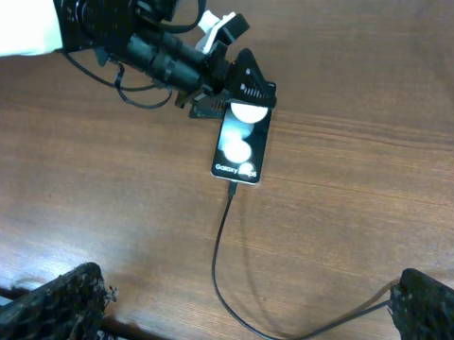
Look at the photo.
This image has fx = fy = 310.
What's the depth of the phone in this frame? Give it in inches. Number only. 18.2
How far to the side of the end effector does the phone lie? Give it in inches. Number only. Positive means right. -1.0
